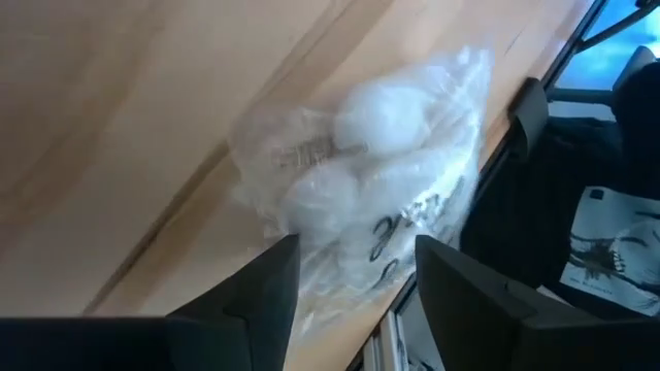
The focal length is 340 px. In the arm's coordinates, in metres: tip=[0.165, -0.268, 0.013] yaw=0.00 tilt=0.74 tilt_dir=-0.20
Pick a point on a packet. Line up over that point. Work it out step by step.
Packet: pixel (351, 257)
Where the gripper would land: (363, 246)
Error right in the image ≈ -0.007 m
Error up in the image ≈ 0.000 m
Image right, in the arm's axes = (cos(yaw), sin(yaw)) = (cos(0.00), sin(0.00)) = (1.000, 0.000)
Image up, in the arm's axes = (-sin(yaw), cos(yaw)) = (0.000, 1.000)
Move = error right × image right + error up × image up = -0.007 × (1.000, 0.000) + 0.000 × (0.000, 1.000) = (-0.007, 0.000) m
Goal = tip + move = (0.165, -0.268) + (-0.007, 0.000) = (0.158, -0.268) m
Length of the move = √((-0.007)² + 0.000²) = 0.007 m
Lined up before the move (within 0.02 m)? 0.007 < 0.02, so yes
